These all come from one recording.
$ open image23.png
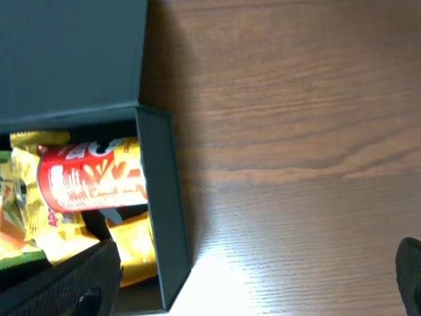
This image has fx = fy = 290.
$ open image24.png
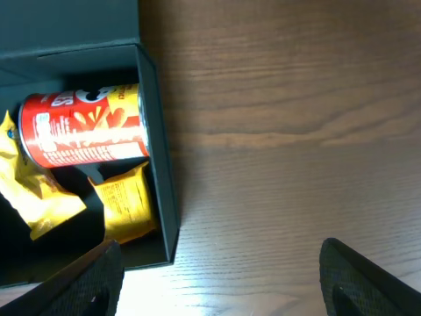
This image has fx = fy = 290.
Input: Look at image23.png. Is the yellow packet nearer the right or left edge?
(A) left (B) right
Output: (A)
